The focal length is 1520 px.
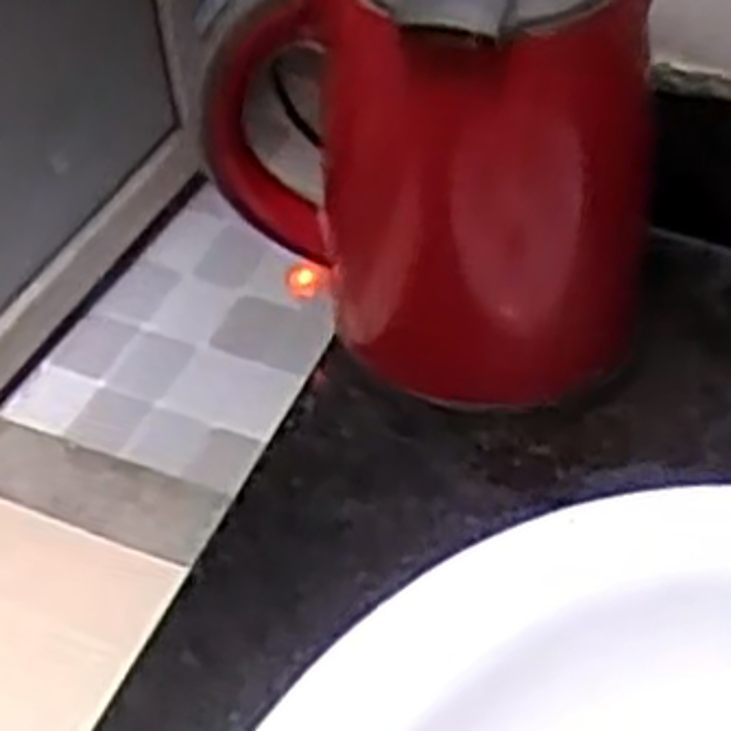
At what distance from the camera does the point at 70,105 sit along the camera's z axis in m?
1.671

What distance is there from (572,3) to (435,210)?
0.561ft

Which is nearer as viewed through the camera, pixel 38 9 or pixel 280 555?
pixel 280 555

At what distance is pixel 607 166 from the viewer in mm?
726

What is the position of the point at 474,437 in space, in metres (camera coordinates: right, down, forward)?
(0.053, 0.035, 0.737)

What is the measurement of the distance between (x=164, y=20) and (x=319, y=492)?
1024 millimetres

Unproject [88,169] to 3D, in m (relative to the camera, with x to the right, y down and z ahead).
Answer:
(-0.314, -0.223, 1.729)

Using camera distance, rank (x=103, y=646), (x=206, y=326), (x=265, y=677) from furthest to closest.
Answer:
1. (x=206, y=326)
2. (x=103, y=646)
3. (x=265, y=677)

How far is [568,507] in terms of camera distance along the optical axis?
709 millimetres

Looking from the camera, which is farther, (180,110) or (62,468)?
(180,110)

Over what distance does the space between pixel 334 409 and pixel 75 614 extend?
0.794 meters

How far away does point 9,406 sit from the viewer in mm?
1654

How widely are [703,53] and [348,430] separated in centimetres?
25.2

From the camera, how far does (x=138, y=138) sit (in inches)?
68.03

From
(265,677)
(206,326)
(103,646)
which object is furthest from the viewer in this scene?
(206,326)

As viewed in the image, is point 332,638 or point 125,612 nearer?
point 332,638

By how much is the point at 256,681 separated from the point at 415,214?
231mm

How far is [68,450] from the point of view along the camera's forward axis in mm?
1570

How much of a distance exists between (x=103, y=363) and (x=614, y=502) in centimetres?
104.9

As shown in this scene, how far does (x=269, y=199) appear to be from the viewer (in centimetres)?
71.1

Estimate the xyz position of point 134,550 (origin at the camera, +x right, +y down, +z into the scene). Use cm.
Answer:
(-22.5, 18.0, 149.8)

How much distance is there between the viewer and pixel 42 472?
156.0 centimetres

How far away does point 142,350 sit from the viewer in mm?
1687
